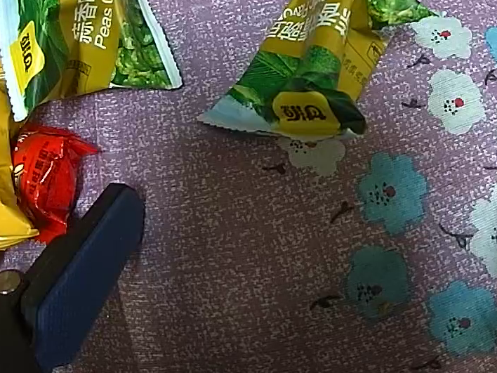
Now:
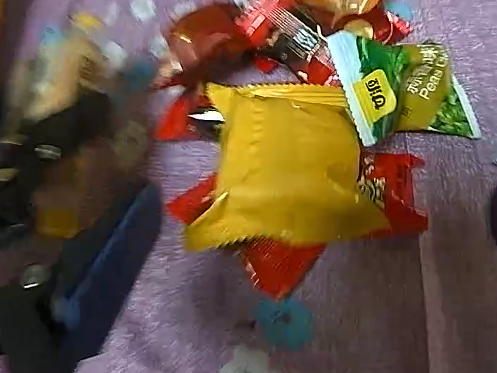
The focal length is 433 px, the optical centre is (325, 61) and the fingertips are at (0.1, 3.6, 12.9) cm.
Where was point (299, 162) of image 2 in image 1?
out of view
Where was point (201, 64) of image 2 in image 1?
out of view
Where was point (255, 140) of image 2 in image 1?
out of view
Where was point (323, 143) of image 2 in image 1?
out of view
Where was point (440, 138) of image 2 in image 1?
[133, 95]
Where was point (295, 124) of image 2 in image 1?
out of view
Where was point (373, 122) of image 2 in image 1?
[24, 89]
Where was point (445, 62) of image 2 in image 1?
out of view
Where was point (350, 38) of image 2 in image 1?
out of view
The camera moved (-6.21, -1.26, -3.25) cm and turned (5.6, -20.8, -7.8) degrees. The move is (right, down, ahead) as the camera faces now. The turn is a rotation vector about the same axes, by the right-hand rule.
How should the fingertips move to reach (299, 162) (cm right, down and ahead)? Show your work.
Match in image 1: out of view, so can't triangulate
Estimated depth: about 13.9 cm
Right of the camera = (x - centre x) * depth / focal length = (299 - 325) * 13.9 / 433 = -0.8 cm
Down from the camera = (y - centre y) * depth / focal length = (162 - 61) * 13.9 / 433 = 3.2 cm
From the fingertips = (right, down, depth) - fingertips = (-0.8, 3.2, 13.9) - (0.1, 3.6, 12.9) = (-0.9, -0.4, 1.0) cm
Between the fingers? maybe
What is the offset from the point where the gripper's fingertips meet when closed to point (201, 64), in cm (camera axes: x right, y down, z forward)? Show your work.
Match in image 1: out of view, so can't triangulate
Estimated depth: about 19.0 cm
Right of the camera: about -5.6 cm
Down from the camera: about 0.2 cm
From the fingertips = (right, down, depth) - fingertips = (-5.6, 0.2, 19.0) - (0.1, 3.6, 12.9) = (-5.7, -3.4, 6.1) cm
Between the fingers? no
